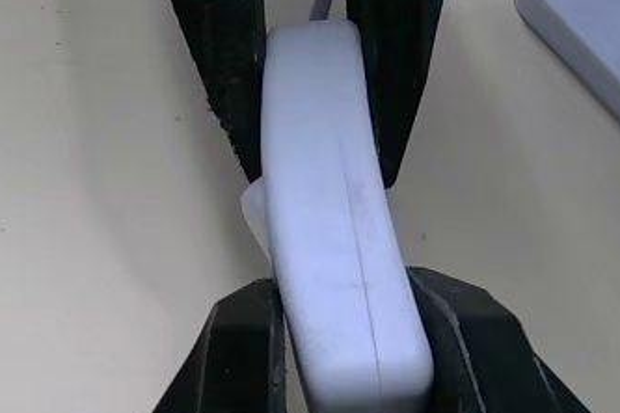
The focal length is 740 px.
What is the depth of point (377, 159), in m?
0.10
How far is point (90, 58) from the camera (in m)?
0.18
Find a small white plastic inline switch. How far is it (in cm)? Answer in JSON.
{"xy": [313, 209], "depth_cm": 9.1}
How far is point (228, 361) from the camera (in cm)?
7.3
